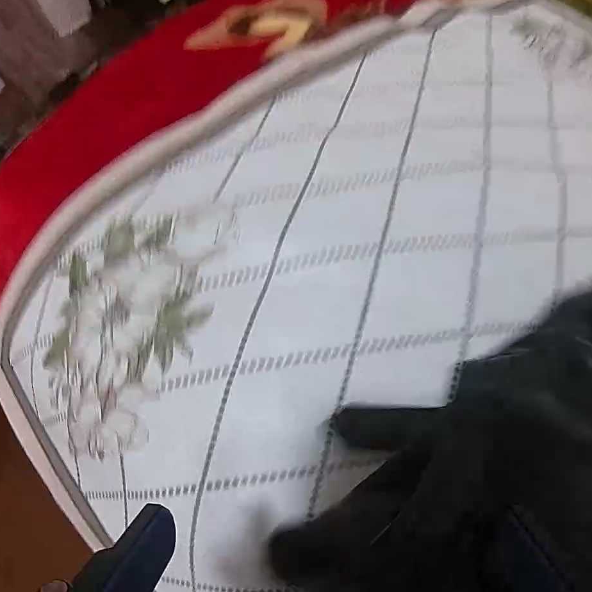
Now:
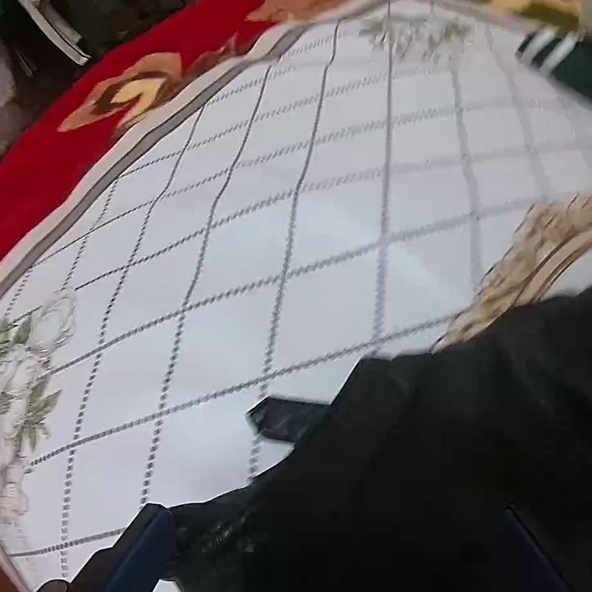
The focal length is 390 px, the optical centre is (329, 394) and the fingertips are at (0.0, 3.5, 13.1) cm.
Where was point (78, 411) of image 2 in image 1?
[243, 333]
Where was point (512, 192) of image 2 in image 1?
out of view
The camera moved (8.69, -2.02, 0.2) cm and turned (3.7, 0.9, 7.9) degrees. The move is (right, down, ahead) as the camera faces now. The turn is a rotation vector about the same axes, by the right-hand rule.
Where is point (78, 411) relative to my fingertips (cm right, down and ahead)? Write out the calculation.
Same point in image 1: (243, 333)
Lens distortion: too large to triangulate
Depth by eye ≈ 17.7 cm
Right of the camera ≈ -13.4 cm
Down from the camera ≈ 0.9 cm
From the fingertips = (right, down, depth) - fingertips = (-13.4, 0.9, 17.7) - (0.0, 3.5, 13.1) = (-13.4, -2.6, 4.6) cm
Between the fingers? no
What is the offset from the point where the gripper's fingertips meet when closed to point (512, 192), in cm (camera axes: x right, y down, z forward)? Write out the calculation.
Same point in image 1: out of view, so can't triangulate
Depth by eye ≈ 17.9 cm
Right of the camera ≈ 10.3 cm
Down from the camera ≈ -11.3 cm
From the fingertips = (right, down, depth) - fingertips = (10.3, -11.3, 17.9) - (0.0, 3.5, 13.1) = (10.3, -14.8, 4.8) cm
Between the fingers? no
